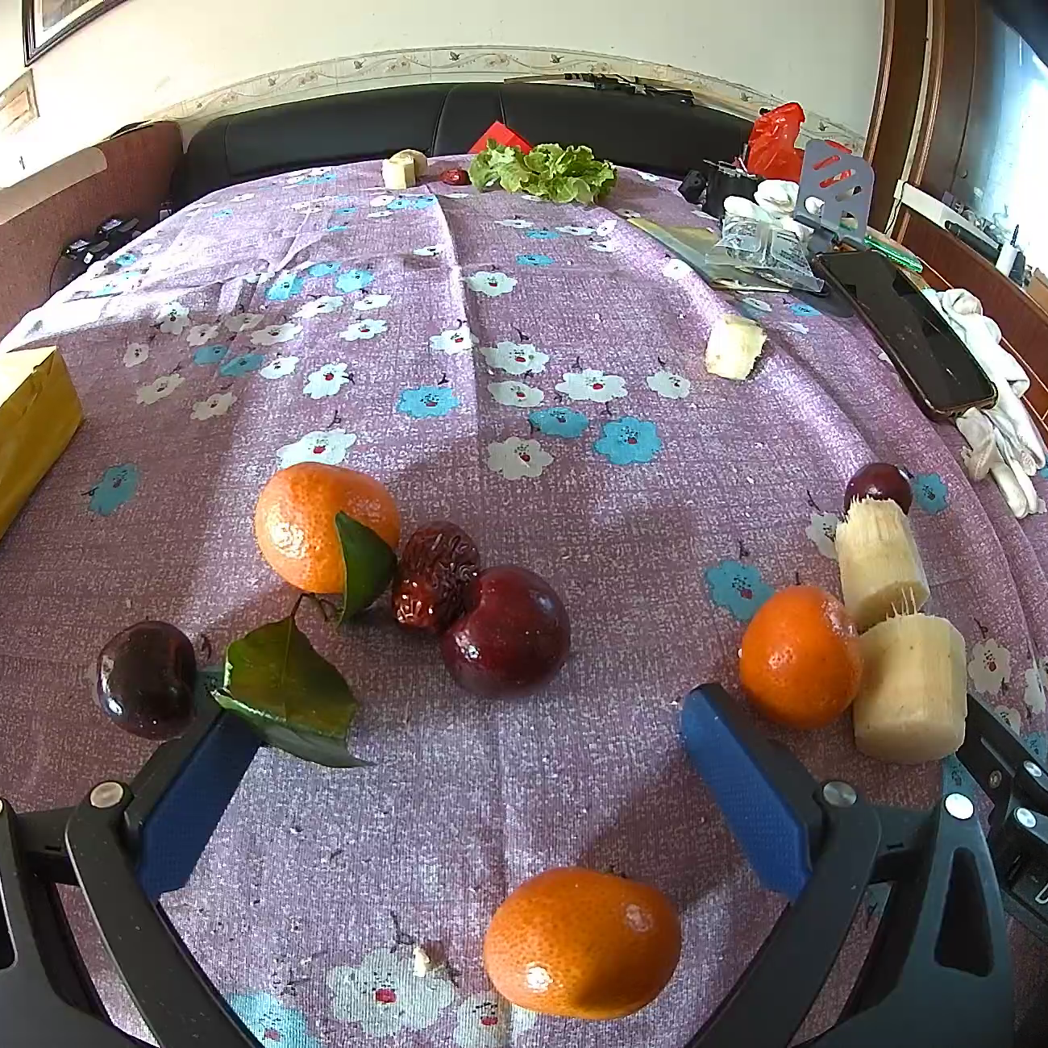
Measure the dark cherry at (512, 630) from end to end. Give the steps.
Physical span ≈ 2.8 cm
Edges: (479, 694), (541, 578)
Span in pixels = √((541 − 479)² + (694 − 578)²) = 132 px
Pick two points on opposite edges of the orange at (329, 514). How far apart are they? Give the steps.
Physical span ≈ 3.2 cm
Edges: (269, 564), (374, 479)
Span in pixels = √((374 − 269)² + (564 − 479)²) = 135 px
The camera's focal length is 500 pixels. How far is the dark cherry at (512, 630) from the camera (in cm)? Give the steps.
Depth = focal length × physical span / span in pixels = 500 × 2.8 / 132 = 10.6 cm
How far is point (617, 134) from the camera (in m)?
0.915
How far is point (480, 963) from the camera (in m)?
0.075
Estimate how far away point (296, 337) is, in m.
0.204
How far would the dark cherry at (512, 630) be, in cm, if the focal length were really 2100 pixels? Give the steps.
Depth = focal length × physical span / span in pixels = 2100 × 2.8 / 132 = 44.5 cm
